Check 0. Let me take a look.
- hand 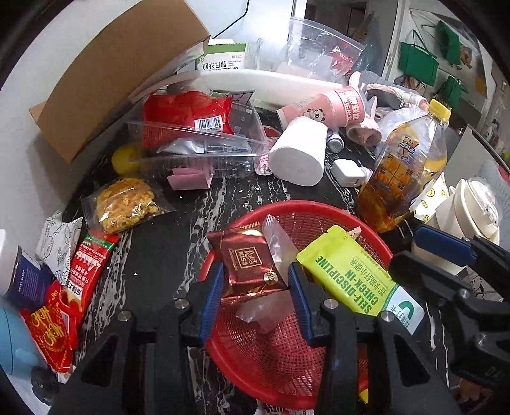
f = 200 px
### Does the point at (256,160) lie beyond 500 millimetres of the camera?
No

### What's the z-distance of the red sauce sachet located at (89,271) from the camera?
It's about 160 millimetres away.

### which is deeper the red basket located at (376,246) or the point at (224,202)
I think the point at (224,202).

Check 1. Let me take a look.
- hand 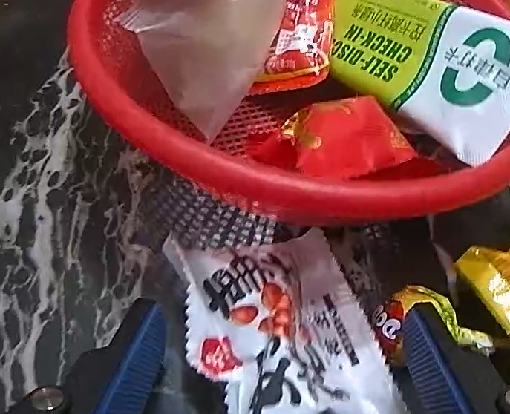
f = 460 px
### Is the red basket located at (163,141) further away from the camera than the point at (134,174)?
No

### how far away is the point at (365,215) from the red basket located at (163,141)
About 51 millimetres, straight-line.

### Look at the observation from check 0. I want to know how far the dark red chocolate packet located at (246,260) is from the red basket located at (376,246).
Somewhere around 132 millimetres.

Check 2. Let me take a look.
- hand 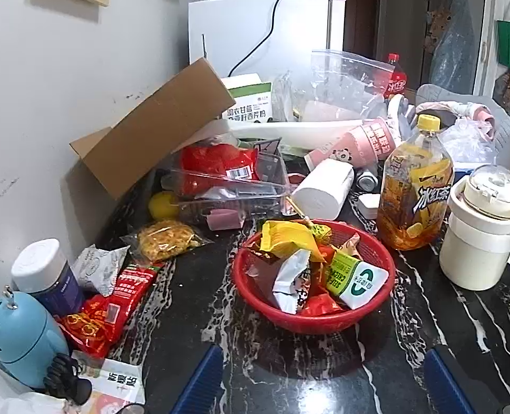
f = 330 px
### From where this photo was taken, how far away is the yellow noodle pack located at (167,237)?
The yellow noodle pack located at (167,237) sits about 477 millimetres away.

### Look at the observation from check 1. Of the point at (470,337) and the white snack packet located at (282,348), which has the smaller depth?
Pretty sure it's the white snack packet located at (282,348).

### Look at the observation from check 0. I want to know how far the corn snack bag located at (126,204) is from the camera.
The camera is 205 millimetres from the corn snack bag located at (126,204).

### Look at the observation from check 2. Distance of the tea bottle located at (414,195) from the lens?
390 millimetres from the camera.

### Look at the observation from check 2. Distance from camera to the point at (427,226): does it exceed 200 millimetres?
Yes

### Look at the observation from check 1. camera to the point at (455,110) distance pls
It's 137 millimetres away.

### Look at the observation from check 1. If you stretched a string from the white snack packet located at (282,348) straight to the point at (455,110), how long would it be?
Straight line: 94 millimetres.

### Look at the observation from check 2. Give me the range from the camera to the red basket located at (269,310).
It's roughly 291 millimetres from the lens.

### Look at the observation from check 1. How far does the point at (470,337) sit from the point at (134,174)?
I get 136 millimetres.

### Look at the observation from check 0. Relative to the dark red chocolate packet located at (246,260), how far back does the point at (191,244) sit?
Approximately 76 millimetres.

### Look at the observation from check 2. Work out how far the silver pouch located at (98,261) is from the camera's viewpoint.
417 millimetres from the camera.

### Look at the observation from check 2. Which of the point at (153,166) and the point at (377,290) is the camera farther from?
The point at (153,166) is the more distant one.

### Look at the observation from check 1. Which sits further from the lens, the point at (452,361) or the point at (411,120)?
I think the point at (411,120).

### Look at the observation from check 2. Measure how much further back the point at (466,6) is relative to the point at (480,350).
Roughly 1310 millimetres.

